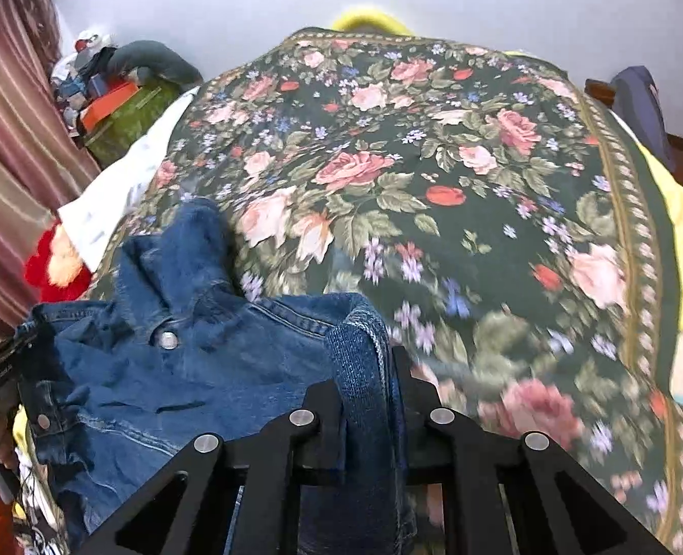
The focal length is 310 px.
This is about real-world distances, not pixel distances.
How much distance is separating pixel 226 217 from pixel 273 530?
0.264 metres

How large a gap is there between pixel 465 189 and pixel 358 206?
0.270 feet

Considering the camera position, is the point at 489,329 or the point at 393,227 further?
the point at 393,227

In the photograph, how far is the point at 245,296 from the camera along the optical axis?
229mm

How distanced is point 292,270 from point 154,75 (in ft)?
5.238

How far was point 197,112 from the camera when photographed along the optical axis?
0.506 m

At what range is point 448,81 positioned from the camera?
0.347m

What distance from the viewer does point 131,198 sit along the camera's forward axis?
49.1cm

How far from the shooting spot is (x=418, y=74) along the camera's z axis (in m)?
0.375

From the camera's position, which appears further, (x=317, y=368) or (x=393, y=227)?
(x=393, y=227)

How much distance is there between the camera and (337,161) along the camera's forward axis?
0.252m

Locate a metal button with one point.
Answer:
(167, 339)

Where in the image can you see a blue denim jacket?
[172,379]

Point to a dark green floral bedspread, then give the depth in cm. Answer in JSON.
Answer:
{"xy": [442, 195], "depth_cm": 20.7}

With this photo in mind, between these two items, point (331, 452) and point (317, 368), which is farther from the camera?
point (317, 368)

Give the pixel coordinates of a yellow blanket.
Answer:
(681, 216)

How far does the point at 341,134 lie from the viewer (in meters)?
0.343

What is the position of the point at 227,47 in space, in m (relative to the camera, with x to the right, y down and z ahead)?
(-0.559, -1.060, 1.099)

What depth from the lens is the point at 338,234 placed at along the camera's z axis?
0.200 m

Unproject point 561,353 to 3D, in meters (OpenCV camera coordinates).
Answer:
(0.122, 0.043, 0.141)

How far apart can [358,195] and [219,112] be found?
0.419 metres
